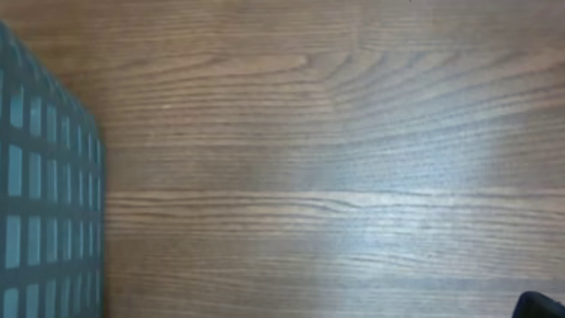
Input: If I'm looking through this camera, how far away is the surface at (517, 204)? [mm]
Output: 418 millimetres
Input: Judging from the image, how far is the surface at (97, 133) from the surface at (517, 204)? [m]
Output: 0.356 metres
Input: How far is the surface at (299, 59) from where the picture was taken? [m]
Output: 0.444 metres
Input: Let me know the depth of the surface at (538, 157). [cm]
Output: 42.3 centimetres
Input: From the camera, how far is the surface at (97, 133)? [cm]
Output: 41.0 centimetres
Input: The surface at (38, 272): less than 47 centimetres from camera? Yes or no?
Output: yes
